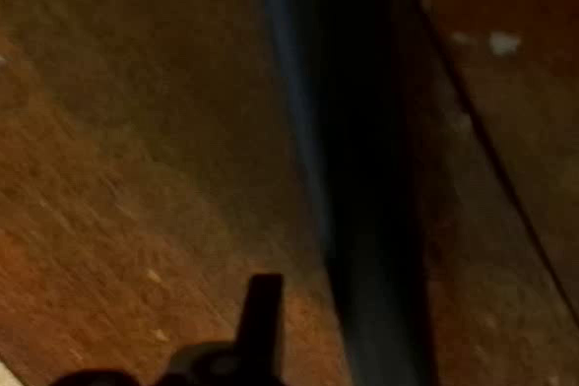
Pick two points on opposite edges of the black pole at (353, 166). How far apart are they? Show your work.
Actual size ~ 2.1 cm
Opposite edges: (305, 175), (407, 158)
Size in pixels = sqrt((407 - 305)**2 + (175 - 158)**2) = 103 px
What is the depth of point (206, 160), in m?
0.162
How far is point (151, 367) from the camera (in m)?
0.222
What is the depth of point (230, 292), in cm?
19.1
